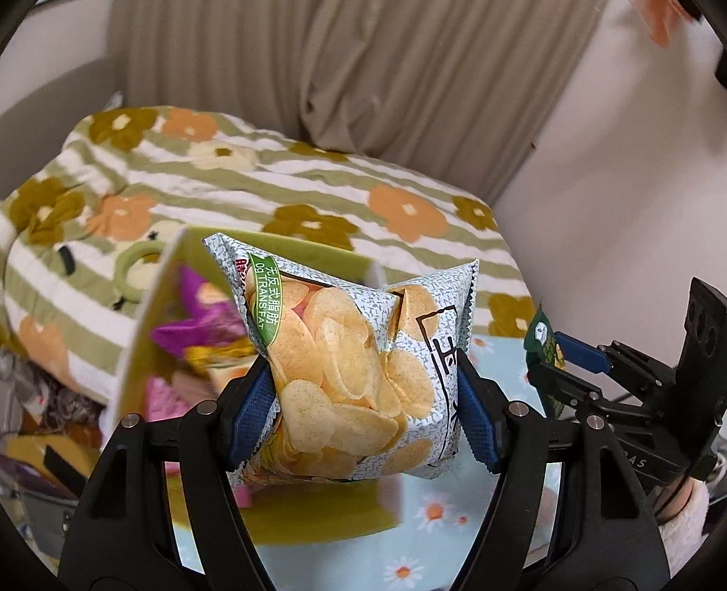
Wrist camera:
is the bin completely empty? no, there are packets inside
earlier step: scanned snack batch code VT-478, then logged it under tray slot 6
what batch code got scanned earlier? VT-478
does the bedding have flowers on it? yes, it does
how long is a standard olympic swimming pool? an olympic pool is 50 metres long.
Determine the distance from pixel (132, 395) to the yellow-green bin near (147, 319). 0.075 metres
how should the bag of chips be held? gently, so the chips don't get crushed
